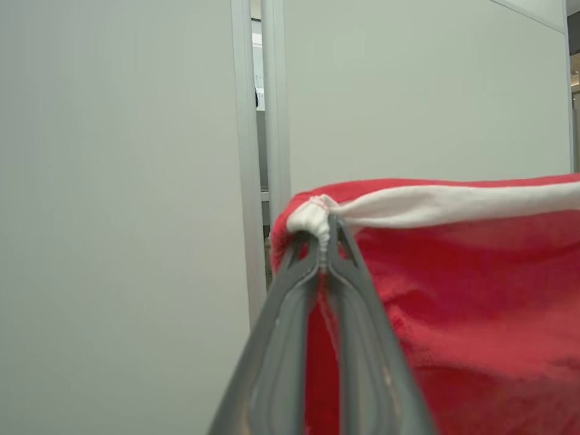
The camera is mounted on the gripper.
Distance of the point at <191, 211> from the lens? about 450 millimetres
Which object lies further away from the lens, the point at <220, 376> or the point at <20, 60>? the point at <220, 376>
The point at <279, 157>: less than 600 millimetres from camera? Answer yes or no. yes
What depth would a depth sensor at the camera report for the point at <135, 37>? about 412 millimetres
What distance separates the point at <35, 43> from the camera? about 372 millimetres
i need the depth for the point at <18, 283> about 383 millimetres
